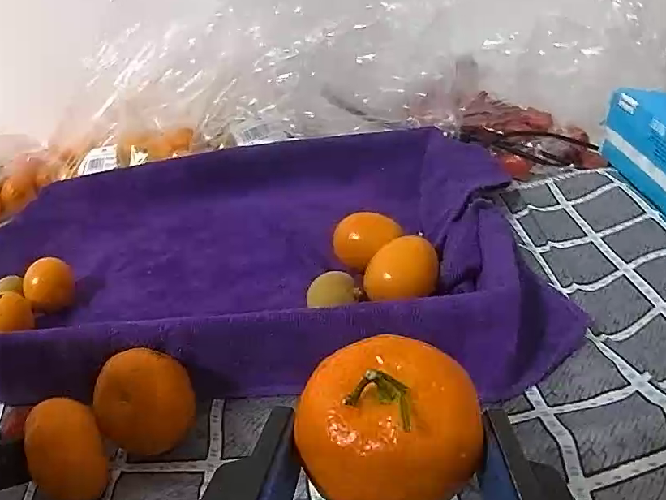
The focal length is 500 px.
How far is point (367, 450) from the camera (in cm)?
9.7
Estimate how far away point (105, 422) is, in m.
0.16
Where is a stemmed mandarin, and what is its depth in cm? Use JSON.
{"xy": [388, 426], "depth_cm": 9.8}
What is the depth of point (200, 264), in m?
0.28
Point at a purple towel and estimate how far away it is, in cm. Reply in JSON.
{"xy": [233, 230], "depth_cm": 31.3}
